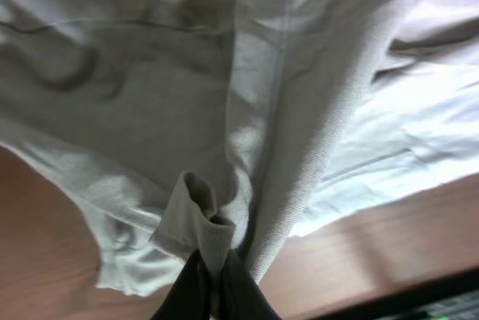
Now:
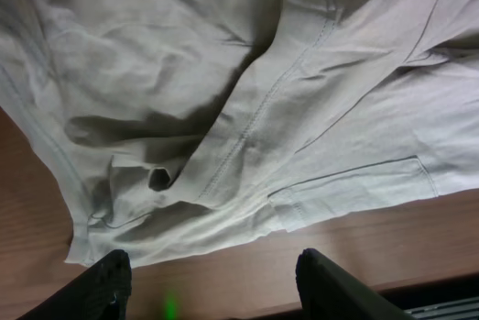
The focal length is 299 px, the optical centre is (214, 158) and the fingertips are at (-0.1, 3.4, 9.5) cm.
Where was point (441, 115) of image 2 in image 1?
[424, 108]
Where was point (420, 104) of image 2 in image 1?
[402, 101]
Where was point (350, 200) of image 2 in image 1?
[354, 198]
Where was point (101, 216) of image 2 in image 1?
[124, 240]
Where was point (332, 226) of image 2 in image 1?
[344, 225]
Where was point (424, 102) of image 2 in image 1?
[405, 99]
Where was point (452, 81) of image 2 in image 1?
[426, 77]
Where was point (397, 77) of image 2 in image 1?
[374, 81]
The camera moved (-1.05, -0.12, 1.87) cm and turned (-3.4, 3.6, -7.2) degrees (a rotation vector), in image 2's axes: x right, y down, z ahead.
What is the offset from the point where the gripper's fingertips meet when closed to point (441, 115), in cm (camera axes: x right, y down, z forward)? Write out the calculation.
In image 1: (424, 108)
Lens distortion: small
Corrected for the turn = (424, 108) rotated by (3.4, -3.6, 7.2) degrees = (404, 117)
Disparity in x = 404 - 441 = -37 px
Pixels from centre = 404 - 214 = 190 px
Depth = (focal length · move right - pixels from centre · move ahead) / disparity = (299 · (-1.05) - 190 · 1.87) / (-37) = (-313.95 - 355.3) / (-37) = -669.25 / (-37) = 18.1 cm
Right of the camera ≈ 14.0 cm
Down from the camera ≈ -2.7 cm
From the fingertips = (right, down, depth) - fingertips = (14.0, -2.7, 18.1) - (-0.1, 3.4, 9.5) = (14.1, -6.1, 8.6) cm
Between the fingers? no
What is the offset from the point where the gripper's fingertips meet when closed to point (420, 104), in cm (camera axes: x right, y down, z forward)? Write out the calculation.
In image 1: (402, 101)
Lens distortion: small
Corrected for the turn = (402, 101) rotated by (3.4, -3.6, 7.2) degrees = (385, 107)
Disparity in x = 385 - 420 = -35 px
Pixels from centre = 385 - 214 = 171 px
Depth = (focal length · move right - pixels from centre · move ahead) / disparity = (299 · (-1.05) - 171 · 1.87) / (-35) = (-313.95 - 319.77) / (-35) = -633.72 / (-35) = 18.1 cm
Right of the camera ≈ 12.7 cm
Down from the camera ≈ -3.4 cm
From the fingertips = (right, down, depth) - fingertips = (12.7, -3.4, 18.1) - (-0.1, 3.4, 9.5) = (12.8, -6.8, 8.6) cm
Between the fingers? no
